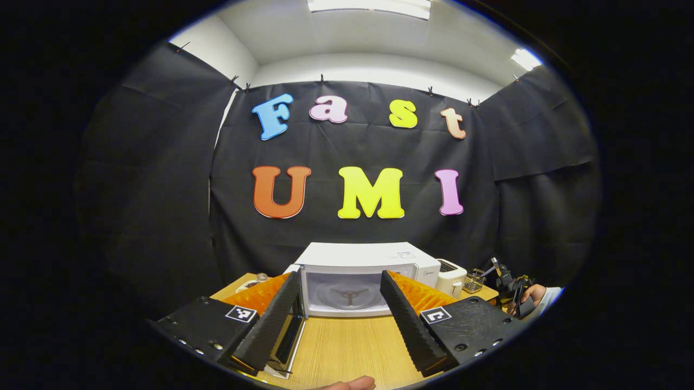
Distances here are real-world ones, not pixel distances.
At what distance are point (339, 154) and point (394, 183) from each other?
317mm

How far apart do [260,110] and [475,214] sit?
1.412 m

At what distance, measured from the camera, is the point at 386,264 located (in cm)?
40.0

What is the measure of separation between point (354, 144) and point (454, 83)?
1.189 metres

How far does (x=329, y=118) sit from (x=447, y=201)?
809 millimetres

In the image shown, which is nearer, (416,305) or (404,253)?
(416,305)

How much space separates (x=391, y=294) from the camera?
0.109m

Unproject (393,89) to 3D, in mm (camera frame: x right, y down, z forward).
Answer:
(320, -806, 894)

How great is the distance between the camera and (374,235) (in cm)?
79.2

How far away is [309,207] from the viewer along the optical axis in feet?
2.575

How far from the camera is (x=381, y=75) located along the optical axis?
94.5 centimetres

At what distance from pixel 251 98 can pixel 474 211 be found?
1539 millimetres

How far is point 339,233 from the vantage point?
78.4 centimetres

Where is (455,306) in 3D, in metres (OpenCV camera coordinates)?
(0.062, 0.069, 0.063)

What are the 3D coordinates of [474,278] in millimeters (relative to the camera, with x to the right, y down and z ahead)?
(535, 379, 485)

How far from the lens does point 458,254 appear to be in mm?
774

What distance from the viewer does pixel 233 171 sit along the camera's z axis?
743 millimetres

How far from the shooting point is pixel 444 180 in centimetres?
82.2

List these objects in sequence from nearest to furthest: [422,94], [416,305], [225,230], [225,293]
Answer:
[416,305], [225,293], [225,230], [422,94]

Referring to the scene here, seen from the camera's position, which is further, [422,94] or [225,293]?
[422,94]

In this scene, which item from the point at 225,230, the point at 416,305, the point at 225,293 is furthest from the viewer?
the point at 225,230

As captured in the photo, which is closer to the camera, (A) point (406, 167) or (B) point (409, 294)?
(B) point (409, 294)

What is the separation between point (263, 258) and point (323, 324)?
19.59 inches
